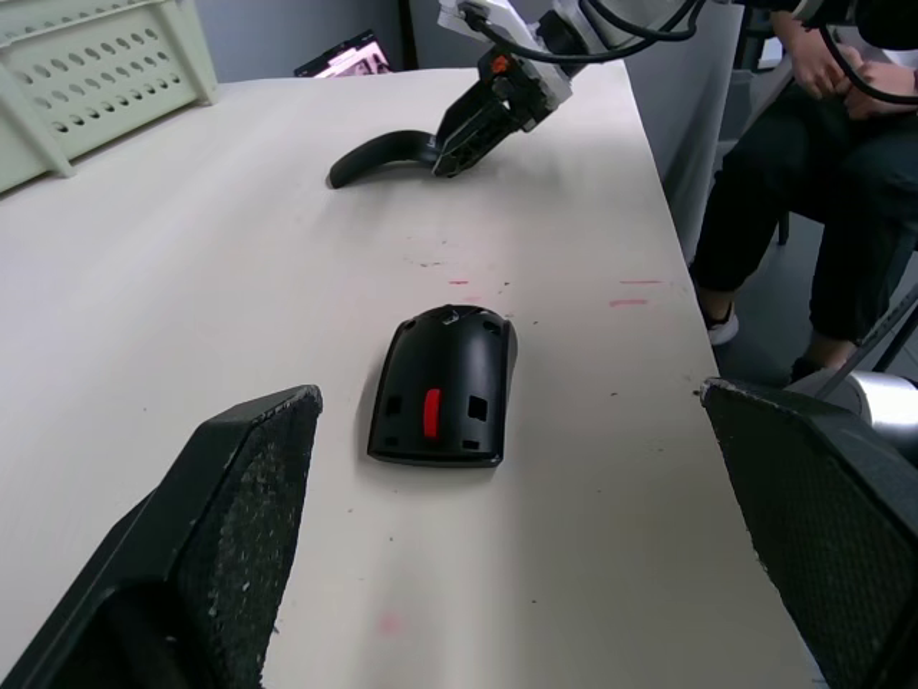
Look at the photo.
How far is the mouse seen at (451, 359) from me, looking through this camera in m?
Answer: 0.245 meters
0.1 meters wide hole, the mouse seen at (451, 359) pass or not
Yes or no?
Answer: yes
